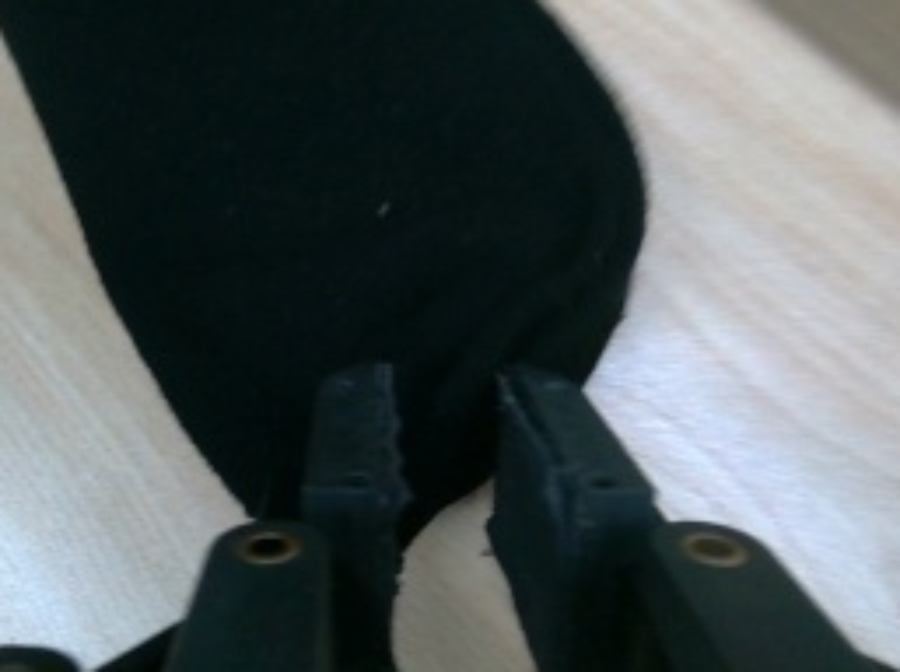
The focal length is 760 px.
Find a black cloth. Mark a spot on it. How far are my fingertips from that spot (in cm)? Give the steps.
Where the fingertips would meet: at (437, 421), depth ≈ 11.2 cm
Black cloth: at (337, 141), depth ≈ 11.8 cm
Ahead = object depth - fingertip depth = 11.8 - 11.2 = 0.6 cm
Right of the fingertips ≈ -1.5 cm
Down from the fingertips ≈ -4.3 cm
Distance = sqrt(ahead^2 + right^2 + down^2) = sqrt(0.6^2 + (-1.5)^2 + (-4.3)^2) = 4.6 cm
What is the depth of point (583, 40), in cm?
13.0
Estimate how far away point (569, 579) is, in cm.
6.4
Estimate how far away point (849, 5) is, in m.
0.125
